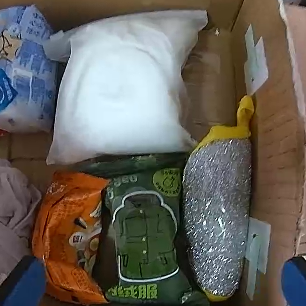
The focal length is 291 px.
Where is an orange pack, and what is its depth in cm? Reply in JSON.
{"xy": [70, 238], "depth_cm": 19.6}
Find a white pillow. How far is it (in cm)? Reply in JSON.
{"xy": [122, 92], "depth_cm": 18.0}
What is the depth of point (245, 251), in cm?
19.8
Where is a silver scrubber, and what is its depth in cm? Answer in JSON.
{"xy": [216, 213], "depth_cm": 19.0}
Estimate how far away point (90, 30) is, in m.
0.187
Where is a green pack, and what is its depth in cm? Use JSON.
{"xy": [147, 233], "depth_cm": 18.6}
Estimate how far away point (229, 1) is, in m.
0.196
